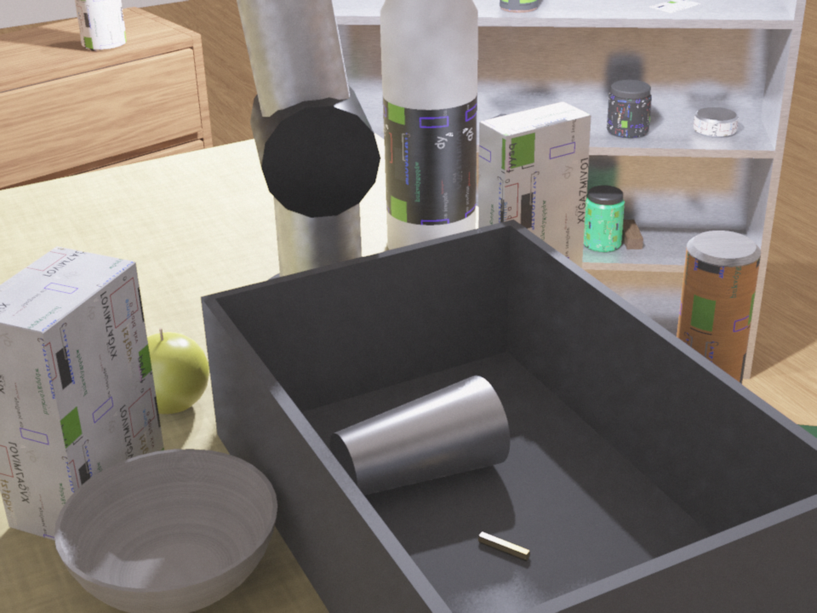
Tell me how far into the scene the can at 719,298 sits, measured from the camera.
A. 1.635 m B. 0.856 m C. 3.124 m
B
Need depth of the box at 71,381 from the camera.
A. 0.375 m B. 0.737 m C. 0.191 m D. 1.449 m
B
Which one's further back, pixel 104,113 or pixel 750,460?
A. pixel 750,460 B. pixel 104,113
B
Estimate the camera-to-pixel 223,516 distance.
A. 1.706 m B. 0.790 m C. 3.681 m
B
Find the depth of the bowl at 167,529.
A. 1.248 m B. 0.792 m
B
